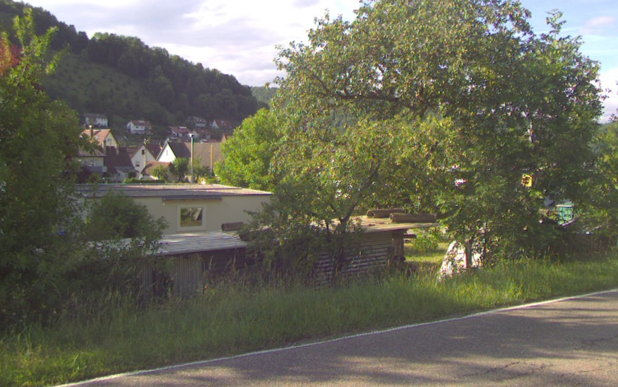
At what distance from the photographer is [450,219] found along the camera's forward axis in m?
11.9

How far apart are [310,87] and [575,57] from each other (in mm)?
6604

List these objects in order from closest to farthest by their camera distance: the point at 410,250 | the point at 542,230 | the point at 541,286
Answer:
the point at 541,286 < the point at 542,230 < the point at 410,250

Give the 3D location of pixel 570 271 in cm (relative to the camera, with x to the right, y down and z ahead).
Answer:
(421, 122, 940)

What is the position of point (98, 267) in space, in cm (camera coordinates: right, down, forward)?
(-271, 91, 686)

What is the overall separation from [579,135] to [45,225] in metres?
10.3

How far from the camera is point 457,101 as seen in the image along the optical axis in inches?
474

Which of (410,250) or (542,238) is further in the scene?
(410,250)

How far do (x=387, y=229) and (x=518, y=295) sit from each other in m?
4.26

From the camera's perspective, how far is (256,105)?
45.4 metres

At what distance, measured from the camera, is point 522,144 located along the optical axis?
42.5 ft

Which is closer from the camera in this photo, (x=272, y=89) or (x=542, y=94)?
(x=542, y=94)

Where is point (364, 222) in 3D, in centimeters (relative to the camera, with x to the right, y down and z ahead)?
(106, 55, 1091)

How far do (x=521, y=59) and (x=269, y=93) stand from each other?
5690mm

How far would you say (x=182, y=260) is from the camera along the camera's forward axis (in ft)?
28.6

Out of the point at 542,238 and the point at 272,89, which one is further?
the point at 272,89

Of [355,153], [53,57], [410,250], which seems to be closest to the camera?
[53,57]

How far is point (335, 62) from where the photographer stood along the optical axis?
492 inches

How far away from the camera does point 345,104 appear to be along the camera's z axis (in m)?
12.5

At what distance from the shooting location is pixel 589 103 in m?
12.4

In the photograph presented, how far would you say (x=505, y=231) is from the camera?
11437 millimetres

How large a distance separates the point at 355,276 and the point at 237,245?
201 cm

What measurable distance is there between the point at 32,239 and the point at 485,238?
8.90 m
